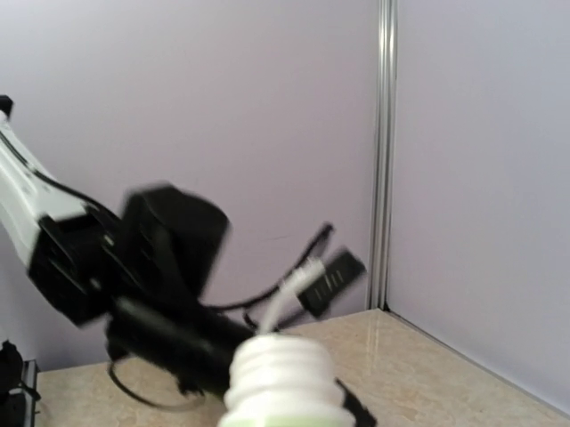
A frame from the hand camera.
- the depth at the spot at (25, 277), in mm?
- 709 millimetres or so.
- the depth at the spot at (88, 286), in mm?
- 314 millimetres or so.
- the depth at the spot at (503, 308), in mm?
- 728 millimetres or so.
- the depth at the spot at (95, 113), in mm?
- 711 millimetres or so.
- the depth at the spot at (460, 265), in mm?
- 816 millimetres or so.
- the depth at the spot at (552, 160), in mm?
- 622 millimetres or so.
